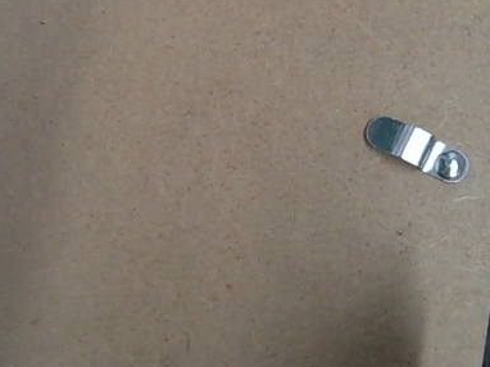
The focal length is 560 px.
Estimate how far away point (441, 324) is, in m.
0.126
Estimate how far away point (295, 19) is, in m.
0.141
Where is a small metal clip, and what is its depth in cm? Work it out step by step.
Location: (399, 139)
Edges: (369, 124), (465, 171)
Span in the image = sqrt((465 - 369)^2 + (171 - 124)^2) = 107 px
Physical span: about 2.5 cm
Distance = focal length * physical span / span in the image = 560 * 2.5 / 107 = 13.1 cm
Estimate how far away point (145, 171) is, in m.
0.138
